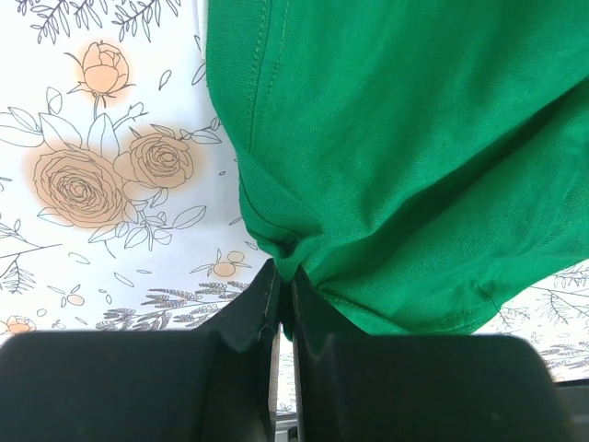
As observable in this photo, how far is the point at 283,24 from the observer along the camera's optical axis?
0.379 feet

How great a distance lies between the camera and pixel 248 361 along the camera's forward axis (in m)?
0.062

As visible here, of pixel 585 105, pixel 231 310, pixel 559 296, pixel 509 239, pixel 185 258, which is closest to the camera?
pixel 231 310

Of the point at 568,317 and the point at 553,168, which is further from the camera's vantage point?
the point at 568,317

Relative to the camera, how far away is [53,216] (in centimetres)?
16.9

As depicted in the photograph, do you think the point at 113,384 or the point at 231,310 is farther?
the point at 231,310

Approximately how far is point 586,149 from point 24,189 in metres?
0.234

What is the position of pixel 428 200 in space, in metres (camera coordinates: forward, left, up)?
(0.155, -0.061, 0.010)

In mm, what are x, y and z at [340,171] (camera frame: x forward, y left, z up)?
(140, -21, 20)

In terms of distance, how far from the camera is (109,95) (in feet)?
0.448

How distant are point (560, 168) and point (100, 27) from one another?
0.583ft

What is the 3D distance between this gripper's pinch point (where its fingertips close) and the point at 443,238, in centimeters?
6.8

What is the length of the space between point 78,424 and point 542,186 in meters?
0.167

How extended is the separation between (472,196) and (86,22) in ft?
0.521

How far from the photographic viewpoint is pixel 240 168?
14.0 cm

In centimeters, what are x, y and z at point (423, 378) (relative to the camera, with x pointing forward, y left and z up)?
(3.1, -1.2, -1.3)

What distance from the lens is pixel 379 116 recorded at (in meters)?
0.132

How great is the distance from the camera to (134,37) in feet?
0.410

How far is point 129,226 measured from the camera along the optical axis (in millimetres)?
174

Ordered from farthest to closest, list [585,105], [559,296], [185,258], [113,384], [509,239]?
[559,296] → [185,258] → [509,239] → [585,105] → [113,384]

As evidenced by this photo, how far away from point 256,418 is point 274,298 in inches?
1.44

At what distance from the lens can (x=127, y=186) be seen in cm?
16.1

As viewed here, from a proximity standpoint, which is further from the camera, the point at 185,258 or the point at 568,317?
the point at 568,317

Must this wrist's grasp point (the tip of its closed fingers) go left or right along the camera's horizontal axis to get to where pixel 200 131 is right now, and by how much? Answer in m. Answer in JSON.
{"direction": "left", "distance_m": 0.034}

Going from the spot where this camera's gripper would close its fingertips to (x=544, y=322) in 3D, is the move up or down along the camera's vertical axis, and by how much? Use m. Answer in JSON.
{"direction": "down", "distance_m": 0.045}

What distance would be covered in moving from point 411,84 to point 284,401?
0.247 m

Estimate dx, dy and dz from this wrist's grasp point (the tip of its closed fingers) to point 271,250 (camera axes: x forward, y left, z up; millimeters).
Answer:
(1, 5, 7)
